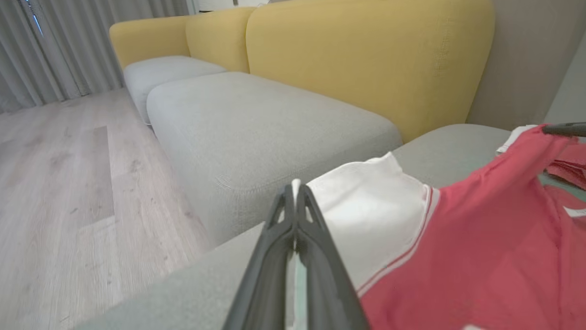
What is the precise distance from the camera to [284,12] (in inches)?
41.78

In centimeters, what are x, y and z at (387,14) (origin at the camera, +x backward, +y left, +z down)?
(-67.6, -26.7, -42.7)

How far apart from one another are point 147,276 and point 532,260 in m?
0.83

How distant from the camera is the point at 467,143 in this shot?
0.48 meters

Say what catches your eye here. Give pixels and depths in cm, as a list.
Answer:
- yellow backrest (366, 51): 74.8 cm

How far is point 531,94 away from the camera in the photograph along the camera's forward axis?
2.241 feet

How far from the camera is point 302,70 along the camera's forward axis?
103.5 centimetres

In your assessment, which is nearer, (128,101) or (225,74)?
(225,74)

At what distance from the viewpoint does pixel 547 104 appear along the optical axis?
0.69 meters

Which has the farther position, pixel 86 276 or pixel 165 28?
pixel 165 28

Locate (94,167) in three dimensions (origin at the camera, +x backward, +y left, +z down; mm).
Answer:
(-1223, 1046, 13)

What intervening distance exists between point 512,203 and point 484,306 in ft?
0.46

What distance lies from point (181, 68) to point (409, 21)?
134.4 cm

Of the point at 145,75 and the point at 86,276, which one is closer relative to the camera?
the point at 86,276

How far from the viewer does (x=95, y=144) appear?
4.796ft

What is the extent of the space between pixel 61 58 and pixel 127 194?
246.0cm

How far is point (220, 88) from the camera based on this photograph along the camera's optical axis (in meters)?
0.96

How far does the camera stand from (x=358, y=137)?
59.9 cm
